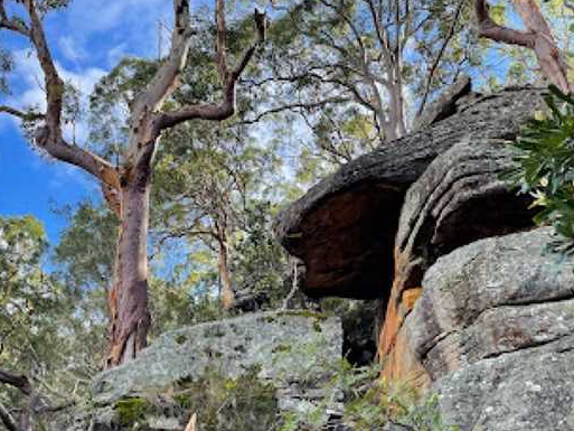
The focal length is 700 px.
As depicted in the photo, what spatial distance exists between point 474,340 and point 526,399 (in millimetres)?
1301

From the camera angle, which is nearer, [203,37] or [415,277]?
[415,277]

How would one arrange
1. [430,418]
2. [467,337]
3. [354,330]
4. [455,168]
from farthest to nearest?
[354,330] > [455,168] > [467,337] > [430,418]

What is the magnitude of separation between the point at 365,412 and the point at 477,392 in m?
2.14

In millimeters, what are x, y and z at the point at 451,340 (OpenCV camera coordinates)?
(1748, 1334, 7429)

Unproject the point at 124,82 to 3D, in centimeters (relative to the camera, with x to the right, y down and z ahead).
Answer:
(-426, -349, 1828)

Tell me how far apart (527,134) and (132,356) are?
1083cm

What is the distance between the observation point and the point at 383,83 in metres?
17.4

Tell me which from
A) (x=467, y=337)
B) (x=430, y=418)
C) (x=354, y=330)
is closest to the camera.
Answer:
(x=430, y=418)

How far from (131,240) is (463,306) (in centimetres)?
760

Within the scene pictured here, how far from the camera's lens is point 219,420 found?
27.7ft

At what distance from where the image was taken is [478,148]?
8.65 m

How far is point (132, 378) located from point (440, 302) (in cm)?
451

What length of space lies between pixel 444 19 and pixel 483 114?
884 centimetres

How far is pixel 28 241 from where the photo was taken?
16.6m

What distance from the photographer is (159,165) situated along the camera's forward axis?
61.8 feet

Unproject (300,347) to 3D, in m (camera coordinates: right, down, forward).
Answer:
(0.19, 1.84, 9.70)

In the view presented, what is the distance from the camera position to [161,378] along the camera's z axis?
31.4 ft

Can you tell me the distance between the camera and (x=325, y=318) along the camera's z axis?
1079 cm

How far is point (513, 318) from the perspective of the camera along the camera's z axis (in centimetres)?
676

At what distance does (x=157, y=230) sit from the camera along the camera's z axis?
20.2 m

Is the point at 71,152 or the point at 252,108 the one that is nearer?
the point at 71,152
